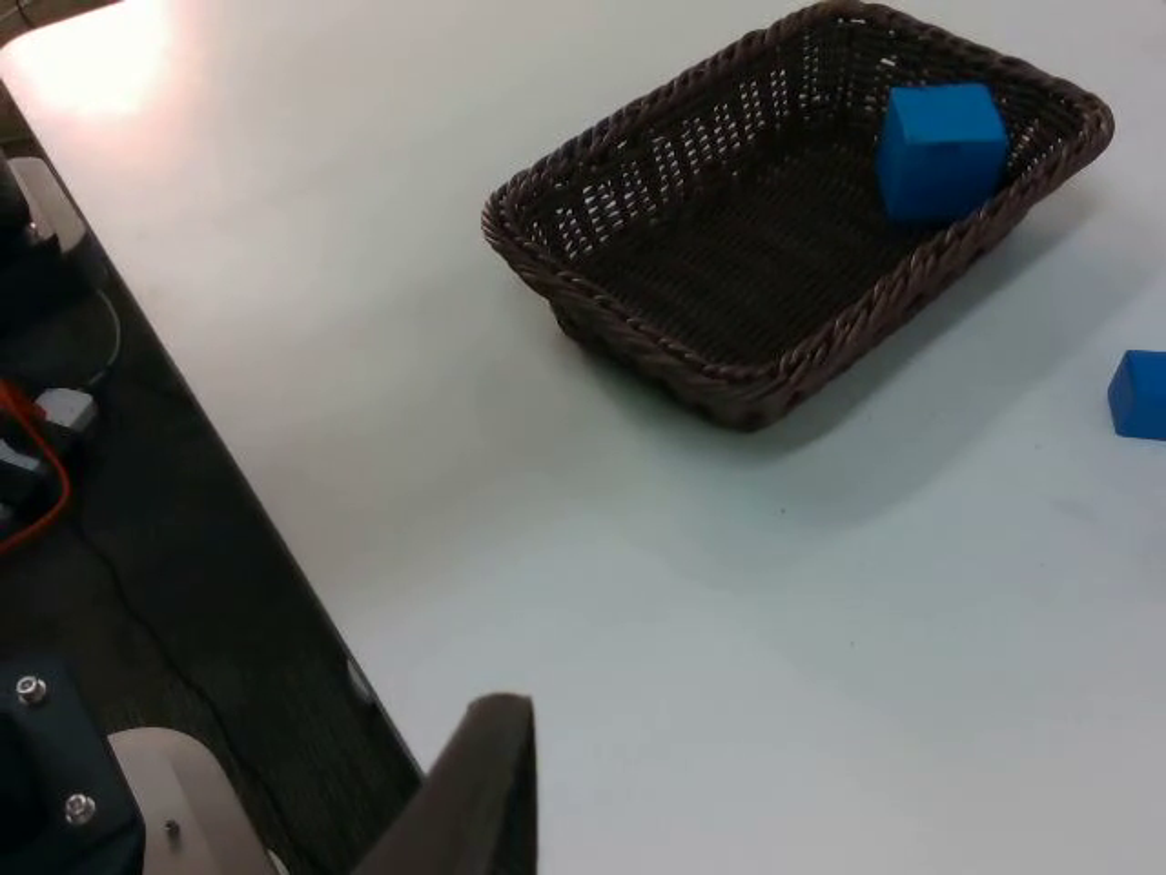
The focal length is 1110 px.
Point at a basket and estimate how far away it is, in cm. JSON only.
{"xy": [618, 345], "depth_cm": 48.7}
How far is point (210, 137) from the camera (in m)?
0.722
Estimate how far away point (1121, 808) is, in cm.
39.7
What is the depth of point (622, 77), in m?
0.744
